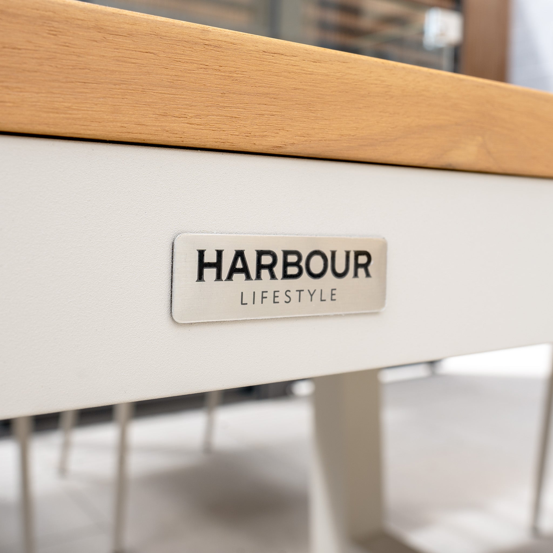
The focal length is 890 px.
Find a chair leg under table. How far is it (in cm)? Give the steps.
Position in the image: (66, 438)
Edges: (62, 475), (68, 411)
Span in the image = √((68 − 62)² + (475 − 411)²) = 64 px
Physical span ≈ 15.0 cm
Depth = focal length × physical span / span in the image = 890 × 15.0 / 64 = 208.6 cm
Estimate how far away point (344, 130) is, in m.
0.793
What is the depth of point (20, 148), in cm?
72.9
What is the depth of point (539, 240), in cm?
88.4
